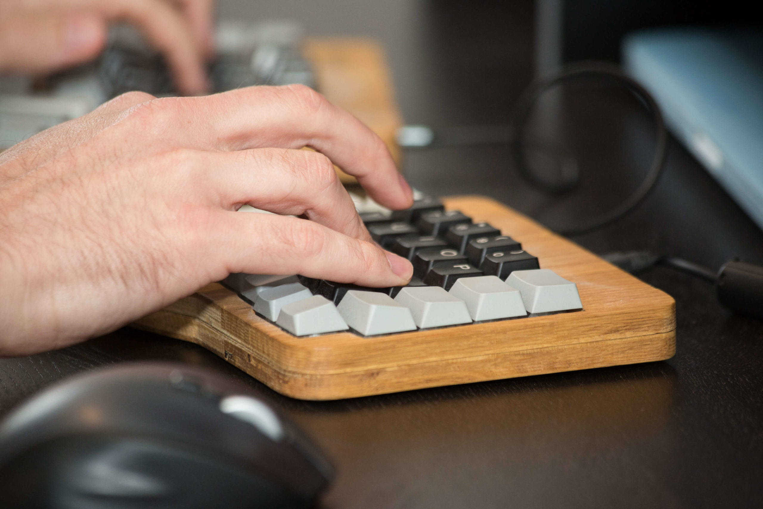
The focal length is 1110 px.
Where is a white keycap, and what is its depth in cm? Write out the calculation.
Location: (489, 298)
Edges: (452, 287), (526, 311)
Apparent size = sqrt((526 - 452)**2 + (311 - 287)**2) = 78 px
True size ~ 2.3 cm
Distance = focal length * true size / apparent size = 1110 * 2.3 / 78 = 32.7 cm
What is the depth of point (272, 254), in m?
0.33
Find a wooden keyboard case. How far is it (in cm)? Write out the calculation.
Location: (450, 349)
Edges: (137, 326), (671, 310)
Apparent size = sqrt((671 - 137)**2 + (326 - 310)**2) = 534 px
True size ~ 15.5 cm
Distance = focal length * true size / apparent size = 1110 * 15.5 / 534 = 32.2 cm
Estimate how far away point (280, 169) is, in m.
0.34
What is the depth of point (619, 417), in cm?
30.5
